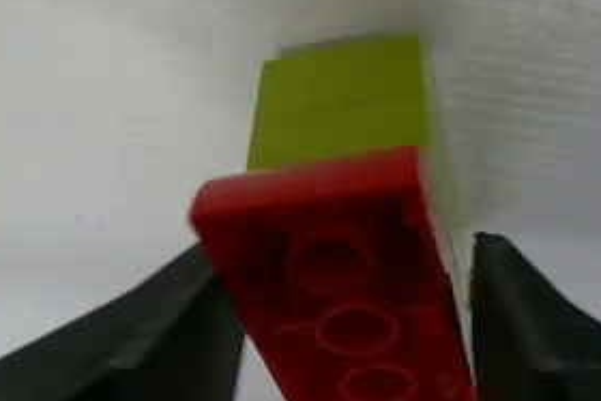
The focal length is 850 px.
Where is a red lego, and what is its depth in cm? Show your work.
Location: (325, 251)
Opposite edges: (246, 325), (450, 282)
Span in the image = sqrt((450 - 246)^2 + (325 - 282)^2) = 208 px
True span ≈ 3.1 cm
Distance = focal length * true span / span in the image = 850 * 3.1 / 208 = 12.7 cm
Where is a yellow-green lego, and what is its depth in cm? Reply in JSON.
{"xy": [353, 97], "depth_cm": 14.8}
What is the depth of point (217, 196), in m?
0.115
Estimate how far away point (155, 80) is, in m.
0.172
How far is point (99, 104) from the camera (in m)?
0.176
